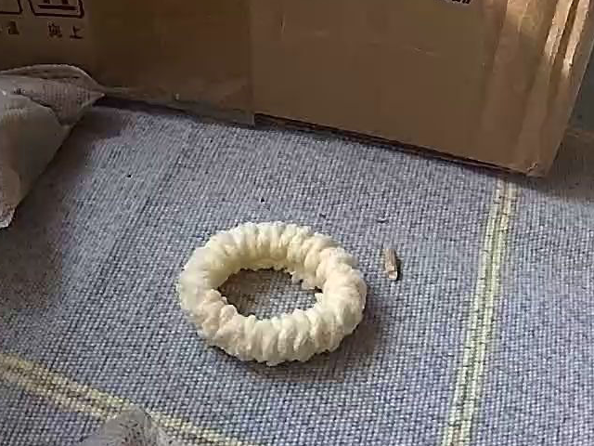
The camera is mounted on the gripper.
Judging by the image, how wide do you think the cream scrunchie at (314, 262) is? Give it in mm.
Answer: Roughly 47mm.
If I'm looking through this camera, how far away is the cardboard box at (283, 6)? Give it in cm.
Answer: Roughly 18.3cm.
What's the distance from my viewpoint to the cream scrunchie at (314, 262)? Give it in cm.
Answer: Roughly 17.9cm.
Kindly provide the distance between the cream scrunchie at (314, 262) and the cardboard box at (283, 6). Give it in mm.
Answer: Roughly 74mm.
